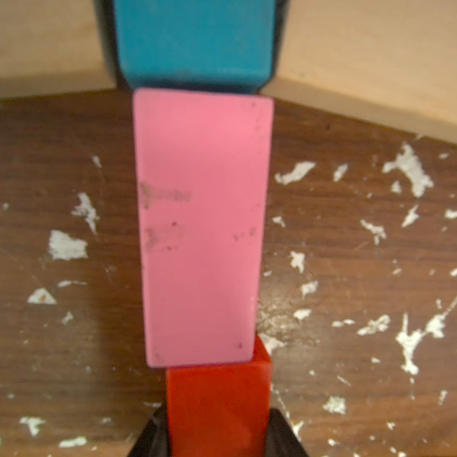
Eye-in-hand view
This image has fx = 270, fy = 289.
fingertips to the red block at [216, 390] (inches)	1.1
